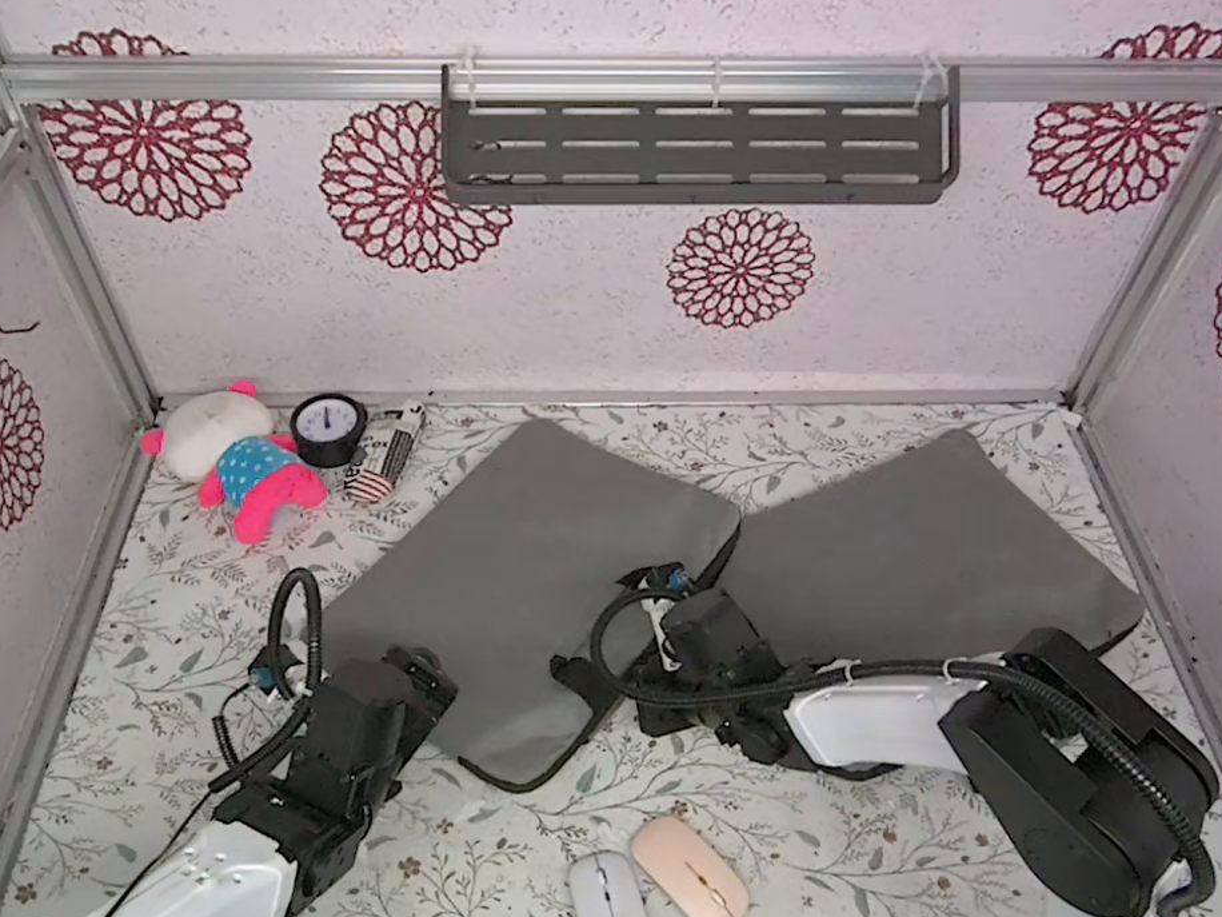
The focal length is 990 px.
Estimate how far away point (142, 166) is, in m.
1.031
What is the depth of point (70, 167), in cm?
103.1
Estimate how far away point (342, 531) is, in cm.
111.6
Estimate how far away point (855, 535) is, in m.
1.060
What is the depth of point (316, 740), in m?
0.670
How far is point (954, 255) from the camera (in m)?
1.130
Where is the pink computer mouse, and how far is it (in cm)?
(685, 868), 85.0 cm
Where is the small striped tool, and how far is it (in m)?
(372, 482), 1.114 m
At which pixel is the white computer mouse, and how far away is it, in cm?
(613, 910), 82.7 cm
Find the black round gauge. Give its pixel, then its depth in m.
(328, 426), 1.177 m
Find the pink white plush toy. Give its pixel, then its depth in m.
(226, 441), 1.101 m
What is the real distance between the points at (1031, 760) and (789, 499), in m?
0.652
